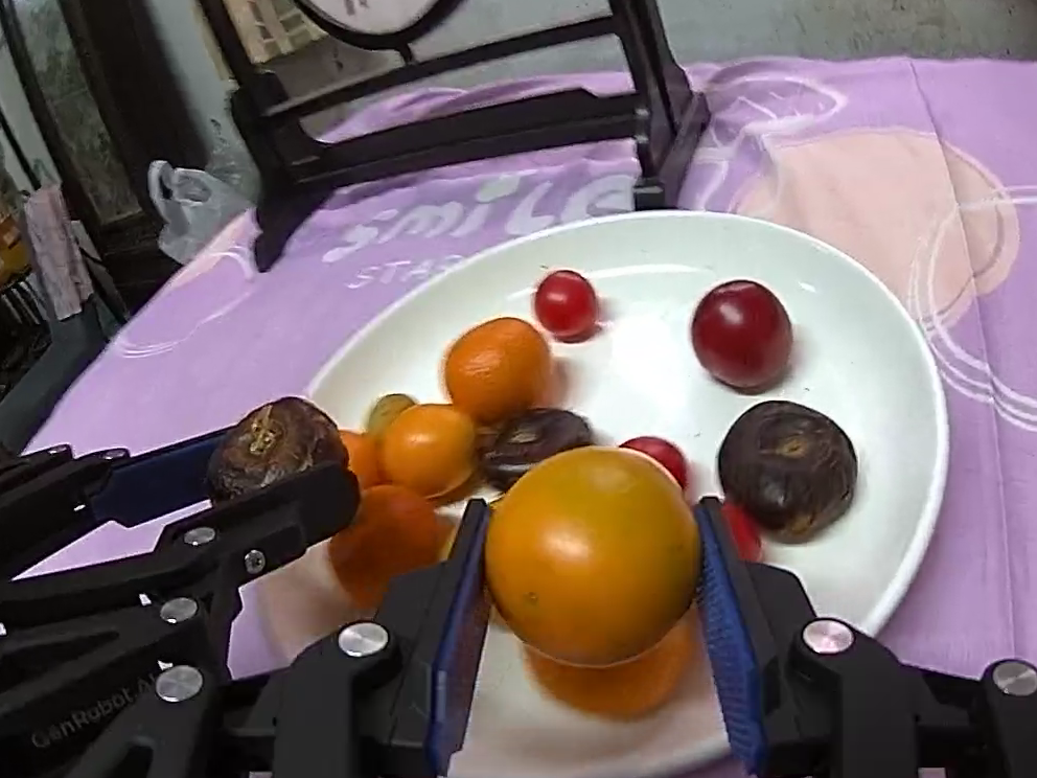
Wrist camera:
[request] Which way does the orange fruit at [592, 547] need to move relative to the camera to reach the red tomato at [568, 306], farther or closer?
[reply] farther
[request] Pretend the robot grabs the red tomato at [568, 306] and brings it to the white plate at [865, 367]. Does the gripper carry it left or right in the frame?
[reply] right
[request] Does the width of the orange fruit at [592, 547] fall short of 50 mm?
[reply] yes
